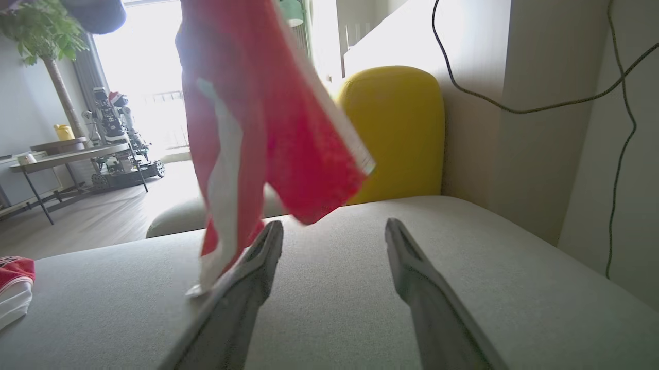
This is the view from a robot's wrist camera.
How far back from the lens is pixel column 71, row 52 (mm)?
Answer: About 2530 millimetres
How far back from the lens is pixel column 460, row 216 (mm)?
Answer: About 498 millimetres
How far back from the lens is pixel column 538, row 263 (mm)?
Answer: About 353 millimetres
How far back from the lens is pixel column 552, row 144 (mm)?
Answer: About 552 millimetres
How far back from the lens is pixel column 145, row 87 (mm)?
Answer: About 3566 millimetres
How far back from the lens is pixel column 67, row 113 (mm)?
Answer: About 2724 millimetres
